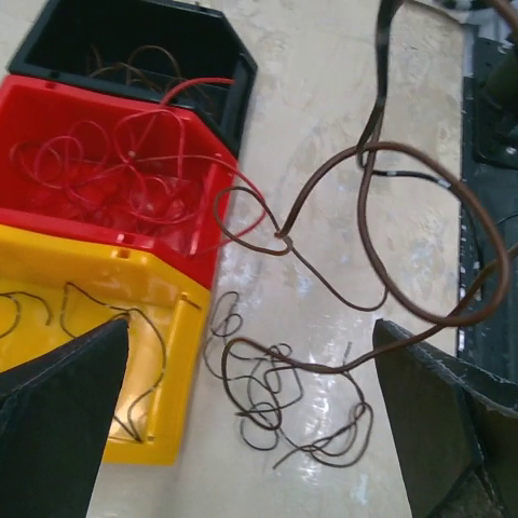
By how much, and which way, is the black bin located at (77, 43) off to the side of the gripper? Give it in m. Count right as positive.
-0.168
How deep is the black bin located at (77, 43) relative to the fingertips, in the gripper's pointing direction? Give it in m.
0.323
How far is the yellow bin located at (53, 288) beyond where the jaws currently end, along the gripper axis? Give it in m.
0.118
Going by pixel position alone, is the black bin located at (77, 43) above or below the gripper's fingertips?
above
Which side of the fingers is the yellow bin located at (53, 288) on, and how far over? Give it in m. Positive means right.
-0.158
